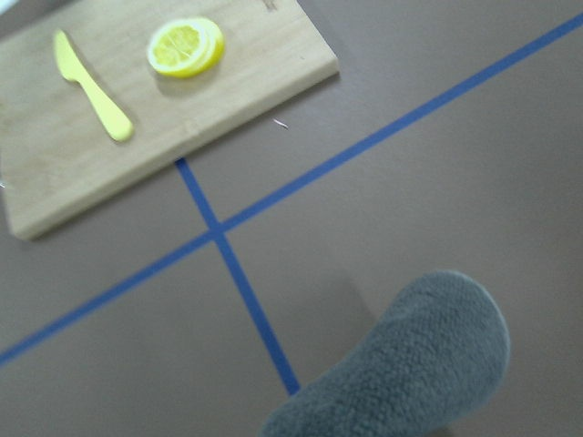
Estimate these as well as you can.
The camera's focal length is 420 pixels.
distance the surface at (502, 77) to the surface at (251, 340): 0.29 m
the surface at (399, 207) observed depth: 0.33 m
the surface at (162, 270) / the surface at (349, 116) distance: 0.21 m
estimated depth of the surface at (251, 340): 0.31 m
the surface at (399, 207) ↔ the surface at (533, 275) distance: 0.10 m
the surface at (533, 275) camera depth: 0.29 m
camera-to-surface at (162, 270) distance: 0.35 m
